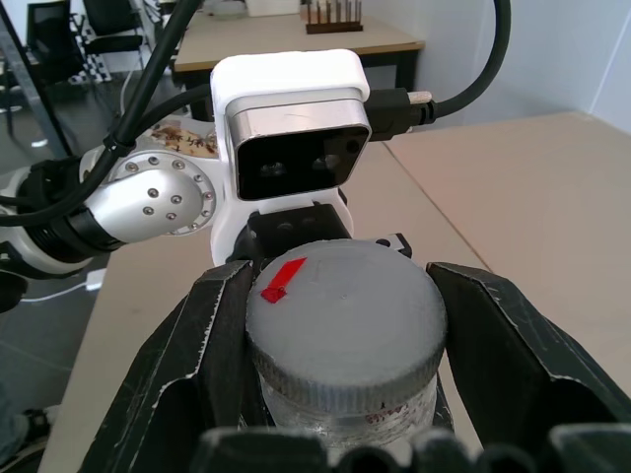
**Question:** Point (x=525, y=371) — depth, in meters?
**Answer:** The camera is 0.062 meters from point (x=525, y=371).

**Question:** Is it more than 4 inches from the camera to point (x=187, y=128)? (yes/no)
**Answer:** Yes.

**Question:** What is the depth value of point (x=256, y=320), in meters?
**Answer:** Its depth is about 0.089 meters.

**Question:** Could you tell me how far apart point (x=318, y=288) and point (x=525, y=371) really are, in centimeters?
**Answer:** roughly 4.7 centimeters

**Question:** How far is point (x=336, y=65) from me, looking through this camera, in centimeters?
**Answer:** Estimated at 11.7 centimeters.

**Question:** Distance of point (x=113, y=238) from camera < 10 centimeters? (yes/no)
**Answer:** No.

